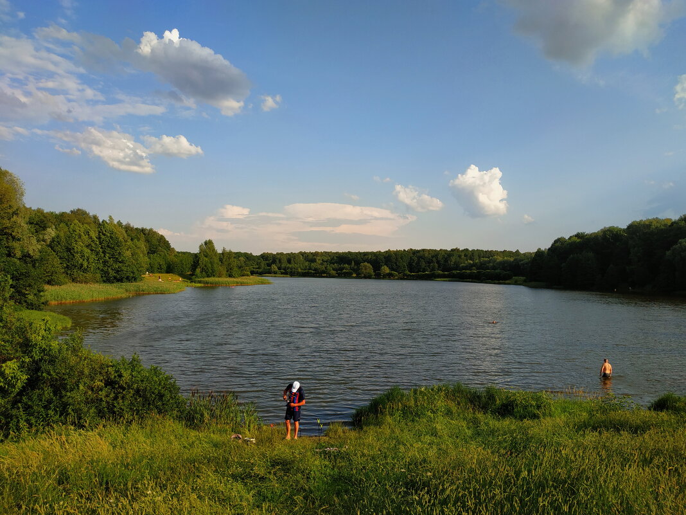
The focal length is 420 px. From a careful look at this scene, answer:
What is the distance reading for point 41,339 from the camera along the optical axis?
12930 millimetres

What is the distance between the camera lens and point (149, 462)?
27.7 ft

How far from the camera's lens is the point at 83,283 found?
75688 millimetres

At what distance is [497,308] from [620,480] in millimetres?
61397

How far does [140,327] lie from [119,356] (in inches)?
549

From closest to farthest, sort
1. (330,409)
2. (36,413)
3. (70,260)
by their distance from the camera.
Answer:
(36,413)
(330,409)
(70,260)

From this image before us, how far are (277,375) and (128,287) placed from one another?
67.2 m

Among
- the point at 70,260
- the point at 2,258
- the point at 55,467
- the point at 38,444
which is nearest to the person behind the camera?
the point at 55,467

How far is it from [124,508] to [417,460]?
507 centimetres

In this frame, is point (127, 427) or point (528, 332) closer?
point (127, 427)

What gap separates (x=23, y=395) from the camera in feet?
39.9

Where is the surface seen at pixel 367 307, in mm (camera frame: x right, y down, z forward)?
(3970, 7940, 66875)

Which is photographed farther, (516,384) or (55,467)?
(516,384)

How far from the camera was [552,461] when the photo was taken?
740 centimetres

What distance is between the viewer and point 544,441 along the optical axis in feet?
31.7

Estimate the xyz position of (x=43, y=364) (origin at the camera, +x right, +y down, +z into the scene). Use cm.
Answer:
(-910, 324, 1266)

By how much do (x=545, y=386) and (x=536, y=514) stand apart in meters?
19.4

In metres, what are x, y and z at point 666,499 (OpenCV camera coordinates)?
(4.65, 3.48, 5.99)

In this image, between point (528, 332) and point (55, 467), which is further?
point (528, 332)

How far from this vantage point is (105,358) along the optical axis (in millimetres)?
14984

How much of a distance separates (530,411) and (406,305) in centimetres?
5418

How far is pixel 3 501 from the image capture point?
6305 millimetres

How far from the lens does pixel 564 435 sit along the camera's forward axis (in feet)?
34.1
